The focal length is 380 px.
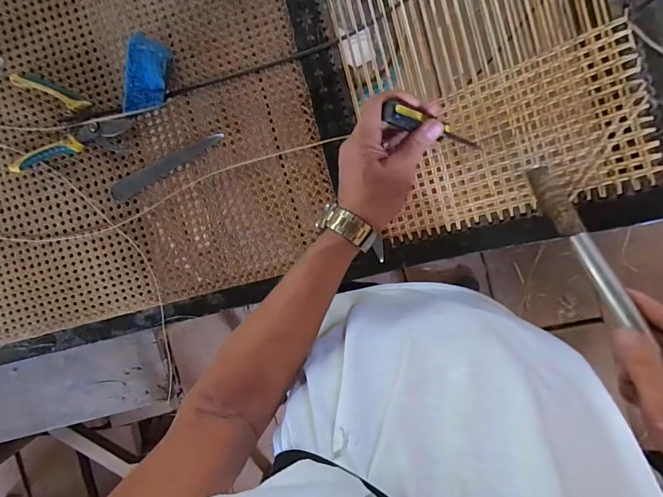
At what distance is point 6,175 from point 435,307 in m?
0.621

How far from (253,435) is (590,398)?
0.272 m

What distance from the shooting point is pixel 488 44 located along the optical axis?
46.9 centimetres

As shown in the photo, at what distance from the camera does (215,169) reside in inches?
20.69

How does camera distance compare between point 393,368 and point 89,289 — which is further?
point 89,289

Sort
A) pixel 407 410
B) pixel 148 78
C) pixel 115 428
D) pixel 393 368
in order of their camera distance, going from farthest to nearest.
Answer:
pixel 115 428, pixel 148 78, pixel 393 368, pixel 407 410

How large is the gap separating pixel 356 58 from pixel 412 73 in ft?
0.266

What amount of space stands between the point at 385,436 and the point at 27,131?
620 mm

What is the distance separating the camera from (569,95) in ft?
1.442

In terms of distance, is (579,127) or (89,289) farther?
(89,289)

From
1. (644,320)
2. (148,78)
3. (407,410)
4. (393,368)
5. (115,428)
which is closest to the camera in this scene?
(407,410)

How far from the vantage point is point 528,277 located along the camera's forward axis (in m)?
1.274

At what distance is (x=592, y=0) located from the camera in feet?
1.377

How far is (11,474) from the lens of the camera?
1.329 metres

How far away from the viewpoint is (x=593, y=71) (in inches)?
16.86

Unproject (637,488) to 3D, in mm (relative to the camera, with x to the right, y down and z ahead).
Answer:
(185, 148, 255)

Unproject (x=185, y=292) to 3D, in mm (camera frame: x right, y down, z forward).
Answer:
(-215, 64, 528)

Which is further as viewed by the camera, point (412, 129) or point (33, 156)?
point (33, 156)

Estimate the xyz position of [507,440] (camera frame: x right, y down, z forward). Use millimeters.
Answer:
(102, 114, 236)

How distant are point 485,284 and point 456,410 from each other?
111.0cm

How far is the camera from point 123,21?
0.514 m

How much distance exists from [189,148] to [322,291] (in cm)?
30.9

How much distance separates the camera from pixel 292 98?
533mm
